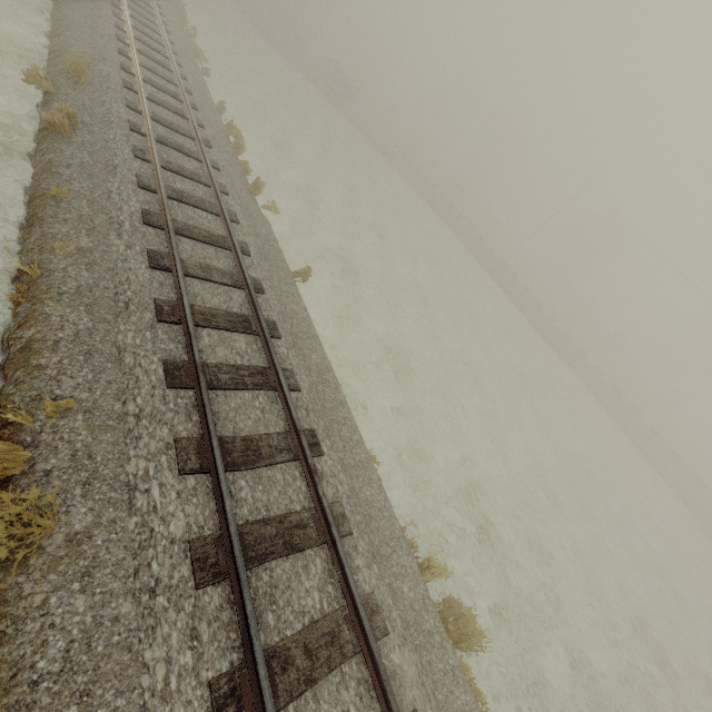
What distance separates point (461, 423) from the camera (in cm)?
1307

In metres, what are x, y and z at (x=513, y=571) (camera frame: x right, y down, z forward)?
(4.16, 5.69, 9.41)

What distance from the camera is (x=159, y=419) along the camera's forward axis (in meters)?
5.14

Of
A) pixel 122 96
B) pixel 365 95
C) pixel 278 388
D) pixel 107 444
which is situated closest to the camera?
pixel 107 444

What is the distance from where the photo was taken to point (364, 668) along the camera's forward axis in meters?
4.70

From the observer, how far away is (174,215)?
8.45m

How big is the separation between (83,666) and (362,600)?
3.29m

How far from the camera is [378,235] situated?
22109mm

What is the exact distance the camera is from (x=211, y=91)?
65.4 ft

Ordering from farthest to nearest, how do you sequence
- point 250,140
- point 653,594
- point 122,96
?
point 250,140 → point 653,594 → point 122,96

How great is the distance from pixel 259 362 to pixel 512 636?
8.22 meters

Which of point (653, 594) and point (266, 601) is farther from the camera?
point (653, 594)

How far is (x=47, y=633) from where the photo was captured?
3.40m

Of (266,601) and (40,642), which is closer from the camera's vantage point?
(40,642)

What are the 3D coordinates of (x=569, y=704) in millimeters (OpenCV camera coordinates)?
(4556, 7459, 7613)

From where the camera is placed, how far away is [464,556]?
8.70 m

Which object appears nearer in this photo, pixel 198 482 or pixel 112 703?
pixel 112 703

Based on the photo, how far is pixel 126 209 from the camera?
24.9 ft

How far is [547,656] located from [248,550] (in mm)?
8022

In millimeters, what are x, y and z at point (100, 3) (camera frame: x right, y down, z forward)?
(-10522, -14511, 14672)
